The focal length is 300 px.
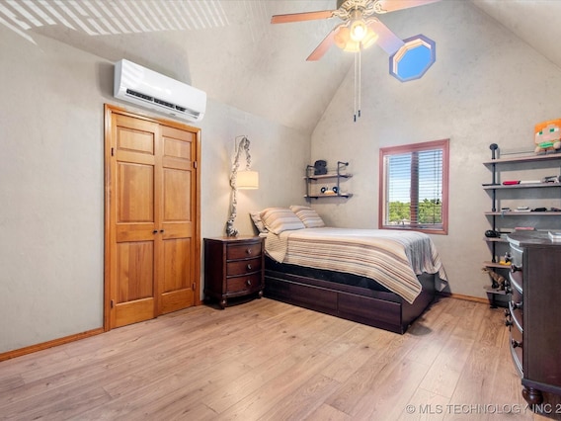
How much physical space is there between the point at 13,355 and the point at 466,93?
540 cm

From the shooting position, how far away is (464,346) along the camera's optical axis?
2.54m

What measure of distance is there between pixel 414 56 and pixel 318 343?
4.15 m

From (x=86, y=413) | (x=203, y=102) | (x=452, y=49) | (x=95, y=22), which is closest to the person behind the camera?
(x=86, y=413)

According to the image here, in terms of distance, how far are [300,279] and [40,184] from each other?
2693 millimetres

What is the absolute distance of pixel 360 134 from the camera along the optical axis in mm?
4794

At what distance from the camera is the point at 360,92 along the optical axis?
4.77 meters

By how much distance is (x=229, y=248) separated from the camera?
11.1ft

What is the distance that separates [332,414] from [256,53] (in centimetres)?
364

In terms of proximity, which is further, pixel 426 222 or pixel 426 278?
pixel 426 222

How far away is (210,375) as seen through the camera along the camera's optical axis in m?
2.02

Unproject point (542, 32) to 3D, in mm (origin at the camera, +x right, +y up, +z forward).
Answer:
(2575, 1755, 3066)

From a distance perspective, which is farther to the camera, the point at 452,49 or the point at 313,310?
the point at 452,49

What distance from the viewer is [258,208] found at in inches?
173

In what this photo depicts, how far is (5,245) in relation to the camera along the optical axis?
217 cm

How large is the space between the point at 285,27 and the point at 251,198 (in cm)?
219

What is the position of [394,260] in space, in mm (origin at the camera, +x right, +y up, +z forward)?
(1066, -469, 2866)

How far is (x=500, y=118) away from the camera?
3733mm

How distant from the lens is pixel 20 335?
2.24 metres

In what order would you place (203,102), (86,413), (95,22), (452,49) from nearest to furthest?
(86,413) → (95,22) → (203,102) → (452,49)

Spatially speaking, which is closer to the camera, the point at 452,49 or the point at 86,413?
the point at 86,413

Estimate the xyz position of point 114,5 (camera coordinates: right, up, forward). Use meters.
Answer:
(-1.36, 1.67, 2.40)

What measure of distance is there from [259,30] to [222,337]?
3279 millimetres
